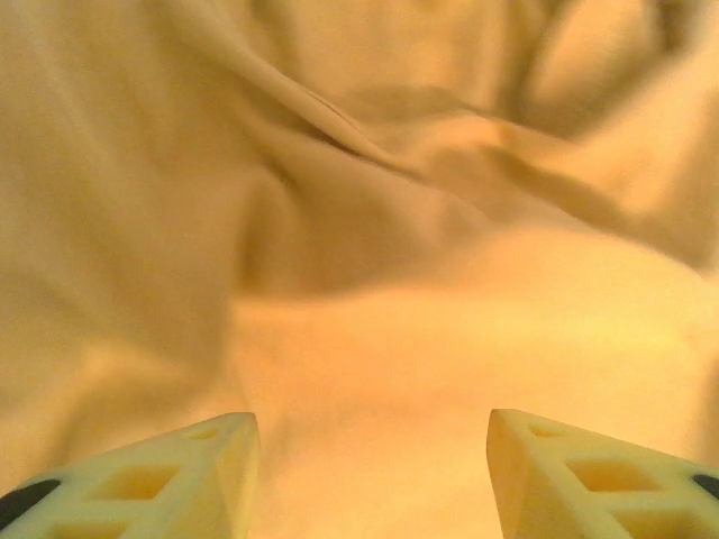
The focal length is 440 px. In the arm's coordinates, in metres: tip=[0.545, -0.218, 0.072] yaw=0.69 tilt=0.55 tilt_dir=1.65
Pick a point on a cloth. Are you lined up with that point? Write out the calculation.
Cloth: pixel (367, 224)
Where the gripper would land: (318, 379)
Gap right in the image ≈ 0.016 m
Gap up in the image ≈ 0.051 m
Image right, in the arm's axes = (cos(yaw), sin(yaw)) = (cos(0.69), sin(0.69)) = (0.771, 0.637)
Image up, in the arm's axes = (-sin(yaw), cos(yaw)) = (-0.637, 0.771)
Move = gap right * image right + gap up * image up = 0.016 * (0.771, 0.637) + 0.051 * (-0.637, 0.771) = (-0.020, 0.050) m
New position = tip + move = (0.545, -0.218) + (-0.020, 0.050) = (0.525, -0.168) m
Distance to move = sqrt((-0.020)^2 + 0.050^2) = 0.054 m
Lined up (within 0.02 m)? 0.054 >= 0.02, so no
